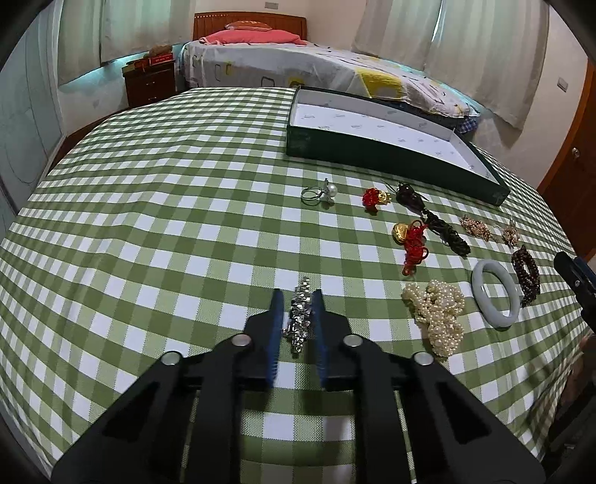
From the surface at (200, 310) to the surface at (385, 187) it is 19.8 centimetres.
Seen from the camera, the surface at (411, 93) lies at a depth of 61.7 centimetres.
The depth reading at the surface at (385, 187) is 21.7 centimetres.
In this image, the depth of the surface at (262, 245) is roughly 15.3 centimetres.
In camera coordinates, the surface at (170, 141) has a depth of 23.5 centimetres.
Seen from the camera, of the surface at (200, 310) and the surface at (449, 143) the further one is the surface at (449, 143).
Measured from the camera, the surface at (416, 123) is 35.9 centimetres away.
